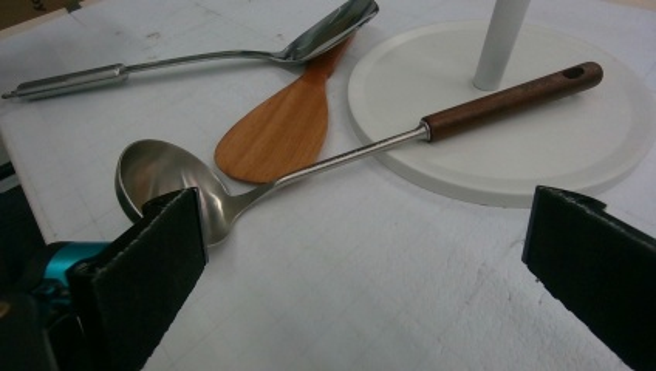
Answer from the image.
Q: Would turning the camera to the right make the brown wooden handle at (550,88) drift toward the edge of the frame?
A: no
Q: If the camera pans steadily, which direction, left or right, makes the brown wooden handle drop out of view soonest?
A: left
